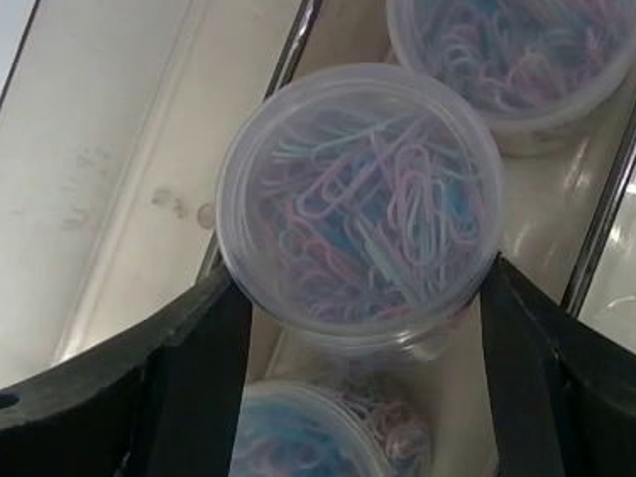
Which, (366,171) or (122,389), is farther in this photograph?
(366,171)

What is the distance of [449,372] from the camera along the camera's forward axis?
7.17 inches

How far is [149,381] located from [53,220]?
179mm

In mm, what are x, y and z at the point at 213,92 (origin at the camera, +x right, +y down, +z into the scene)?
(-35, -50, 229)

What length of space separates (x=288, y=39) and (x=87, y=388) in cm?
15.5

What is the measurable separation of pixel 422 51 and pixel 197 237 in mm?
109

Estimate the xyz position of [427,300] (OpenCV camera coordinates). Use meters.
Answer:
(0.022, 0.012, 0.135)

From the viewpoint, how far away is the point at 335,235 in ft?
0.45

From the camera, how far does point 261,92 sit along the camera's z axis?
0.730 feet

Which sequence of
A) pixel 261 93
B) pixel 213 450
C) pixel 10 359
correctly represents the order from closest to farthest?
1. pixel 213 450
2. pixel 261 93
3. pixel 10 359

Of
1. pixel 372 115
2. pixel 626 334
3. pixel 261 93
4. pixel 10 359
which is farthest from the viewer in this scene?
pixel 10 359

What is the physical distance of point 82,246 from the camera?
246 millimetres

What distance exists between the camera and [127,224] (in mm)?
240

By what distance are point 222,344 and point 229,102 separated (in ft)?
0.40

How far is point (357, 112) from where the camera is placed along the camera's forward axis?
0.14 m

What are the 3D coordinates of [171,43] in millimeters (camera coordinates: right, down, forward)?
(-51, -69, 236)

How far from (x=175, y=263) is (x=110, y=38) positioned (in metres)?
0.09

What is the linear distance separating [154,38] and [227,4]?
0.03 meters

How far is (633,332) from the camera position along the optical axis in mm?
181

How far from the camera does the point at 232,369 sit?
0.13m

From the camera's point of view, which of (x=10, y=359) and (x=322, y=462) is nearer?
(x=322, y=462)

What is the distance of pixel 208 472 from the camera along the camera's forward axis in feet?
0.38

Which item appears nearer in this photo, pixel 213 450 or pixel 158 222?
pixel 213 450
